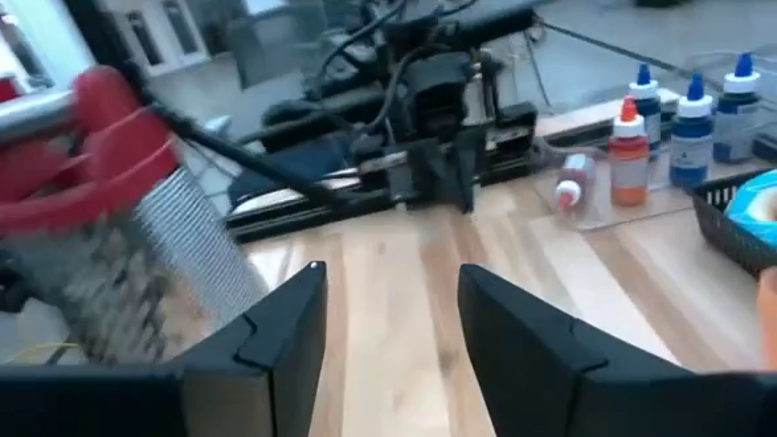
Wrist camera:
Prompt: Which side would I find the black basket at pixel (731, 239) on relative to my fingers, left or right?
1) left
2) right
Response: 2)

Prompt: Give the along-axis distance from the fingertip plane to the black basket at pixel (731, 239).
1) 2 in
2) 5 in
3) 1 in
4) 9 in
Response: 4)

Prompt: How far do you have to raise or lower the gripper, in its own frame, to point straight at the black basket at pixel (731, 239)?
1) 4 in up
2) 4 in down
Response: 2)

